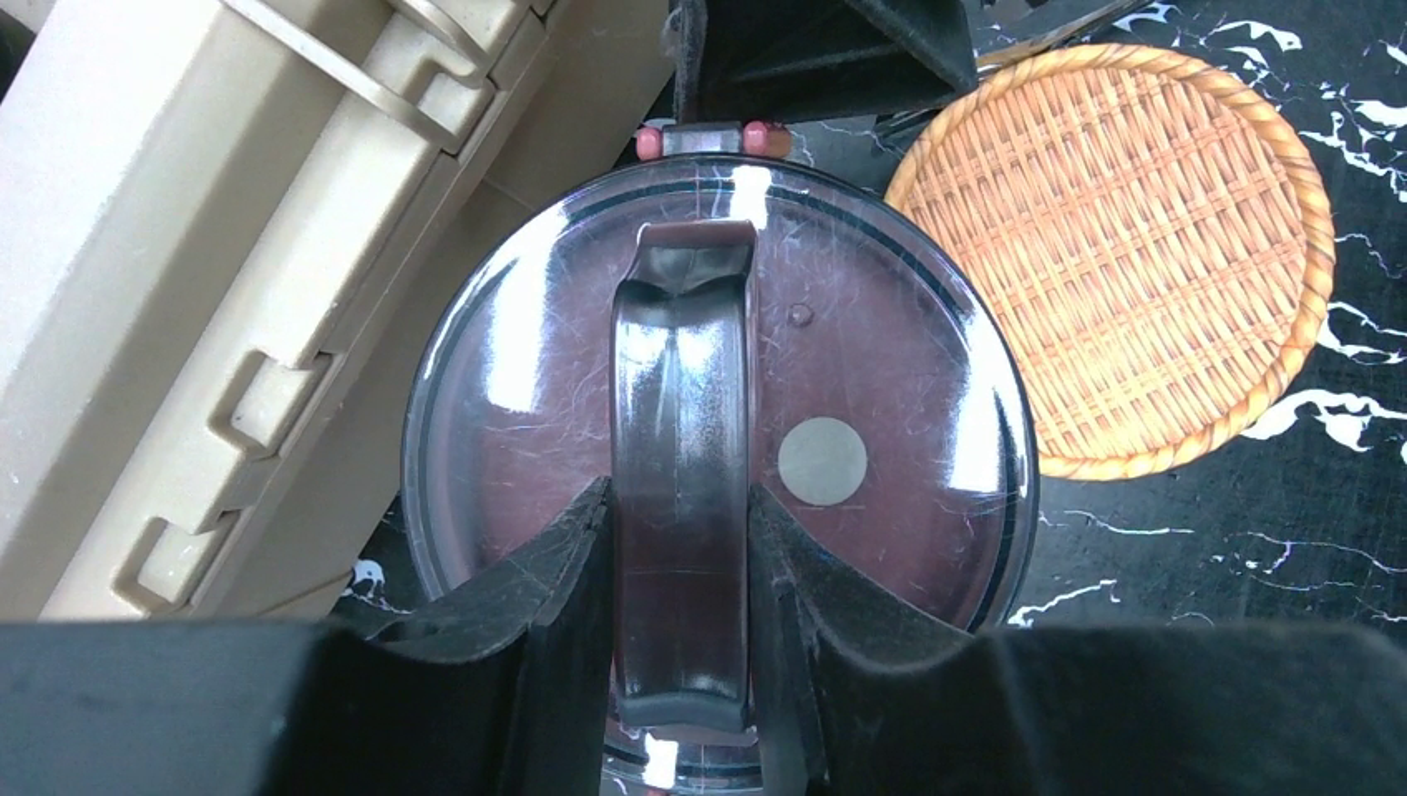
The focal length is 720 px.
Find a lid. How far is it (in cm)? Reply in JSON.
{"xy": [886, 446], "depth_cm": 16.2}
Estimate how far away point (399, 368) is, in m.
0.26
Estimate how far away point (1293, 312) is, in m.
0.28
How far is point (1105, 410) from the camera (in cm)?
30.1
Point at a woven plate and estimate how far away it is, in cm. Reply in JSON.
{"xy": [1110, 186], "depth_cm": 30.0}
